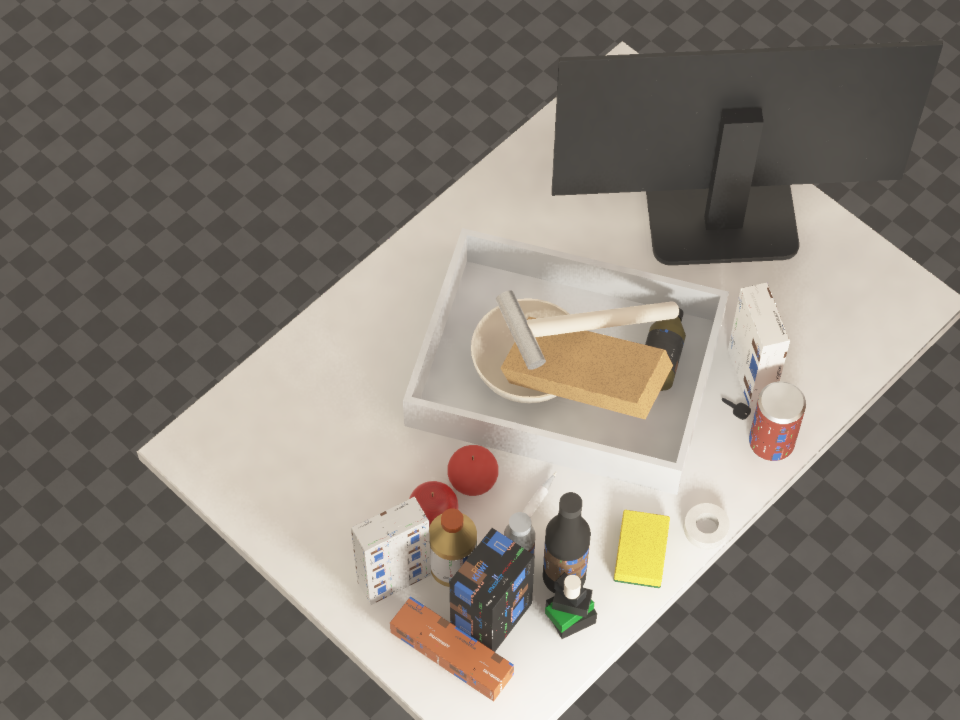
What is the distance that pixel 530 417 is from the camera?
3031 millimetres

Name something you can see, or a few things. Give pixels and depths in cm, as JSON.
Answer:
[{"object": "sponge", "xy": [641, 549], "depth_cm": 290.6}, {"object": "cylinder", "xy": [572, 586], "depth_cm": 275.6}]

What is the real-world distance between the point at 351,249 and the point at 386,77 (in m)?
0.429

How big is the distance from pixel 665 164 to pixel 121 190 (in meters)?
1.563

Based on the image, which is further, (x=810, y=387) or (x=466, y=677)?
(x=810, y=387)

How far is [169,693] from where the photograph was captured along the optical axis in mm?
3748

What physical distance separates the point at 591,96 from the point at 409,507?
2.052ft

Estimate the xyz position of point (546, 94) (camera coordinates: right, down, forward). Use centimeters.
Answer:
(13.8, -55.1, 439.7)

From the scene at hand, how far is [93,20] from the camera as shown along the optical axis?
4.491 meters

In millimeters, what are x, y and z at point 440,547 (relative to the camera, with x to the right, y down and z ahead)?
(-52, 249, 2811)

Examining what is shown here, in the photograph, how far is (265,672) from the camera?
148.34 inches

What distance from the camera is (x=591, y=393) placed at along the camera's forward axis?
9.533 feet

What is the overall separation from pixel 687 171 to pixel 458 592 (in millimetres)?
749

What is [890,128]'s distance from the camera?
3024 mm

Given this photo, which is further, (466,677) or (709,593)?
(709,593)

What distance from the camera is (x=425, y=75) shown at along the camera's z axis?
4421 millimetres

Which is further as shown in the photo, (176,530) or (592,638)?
(176,530)

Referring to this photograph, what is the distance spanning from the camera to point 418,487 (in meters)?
2.919
